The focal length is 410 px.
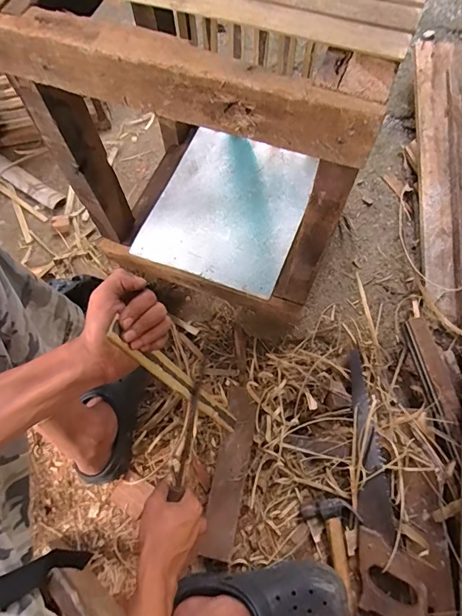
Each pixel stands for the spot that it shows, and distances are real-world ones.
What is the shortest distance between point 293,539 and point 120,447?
333mm

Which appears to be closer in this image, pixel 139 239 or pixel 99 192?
pixel 99 192

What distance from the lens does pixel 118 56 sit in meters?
0.353

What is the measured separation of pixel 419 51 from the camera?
1019 millimetres

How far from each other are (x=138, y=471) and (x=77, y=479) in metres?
0.121

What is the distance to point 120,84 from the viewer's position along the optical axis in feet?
1.240

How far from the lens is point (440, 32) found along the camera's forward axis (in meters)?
1.166

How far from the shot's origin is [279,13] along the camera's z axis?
34.7cm

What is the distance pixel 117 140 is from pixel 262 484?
88.4 cm

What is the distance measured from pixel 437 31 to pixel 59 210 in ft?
3.835

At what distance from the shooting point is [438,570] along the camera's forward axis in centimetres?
60.5

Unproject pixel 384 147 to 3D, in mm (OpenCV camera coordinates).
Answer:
(379, -395, 1003)

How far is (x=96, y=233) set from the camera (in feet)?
3.043

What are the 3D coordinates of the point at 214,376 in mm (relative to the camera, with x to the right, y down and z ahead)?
(-34, 137, 811)

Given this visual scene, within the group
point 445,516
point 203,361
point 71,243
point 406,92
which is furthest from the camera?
point 406,92

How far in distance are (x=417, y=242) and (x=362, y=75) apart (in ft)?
2.073

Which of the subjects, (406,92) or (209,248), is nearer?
(209,248)

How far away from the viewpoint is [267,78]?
332mm

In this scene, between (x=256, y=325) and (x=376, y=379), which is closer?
(x=376, y=379)

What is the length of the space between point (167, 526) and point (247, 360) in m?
0.368

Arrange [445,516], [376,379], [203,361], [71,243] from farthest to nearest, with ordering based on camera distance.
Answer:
[71,243]
[203,361]
[376,379]
[445,516]

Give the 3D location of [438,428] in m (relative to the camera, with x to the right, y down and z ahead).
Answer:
(0.339, 0.198, 0.666)

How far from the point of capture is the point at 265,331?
2.742 ft
